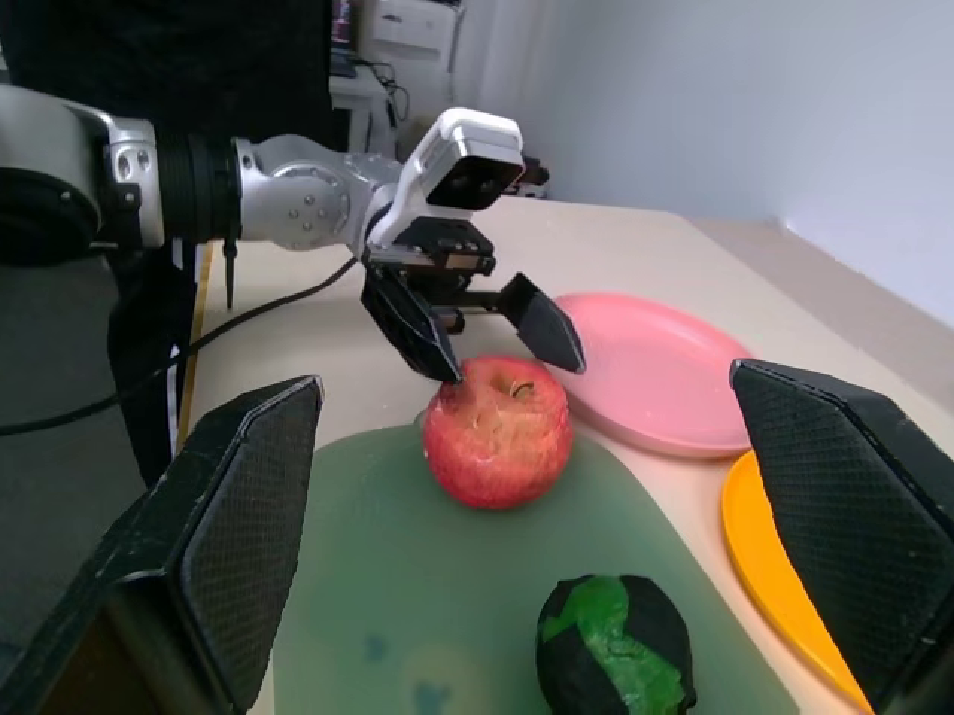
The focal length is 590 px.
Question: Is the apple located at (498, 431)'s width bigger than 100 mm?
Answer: Nope

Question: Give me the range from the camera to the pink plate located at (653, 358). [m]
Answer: It's about 0.472 m away.

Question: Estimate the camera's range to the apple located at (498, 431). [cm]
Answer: Looks like 27.8 cm.

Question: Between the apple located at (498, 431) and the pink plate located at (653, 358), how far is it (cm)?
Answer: About 23.9 cm apart.

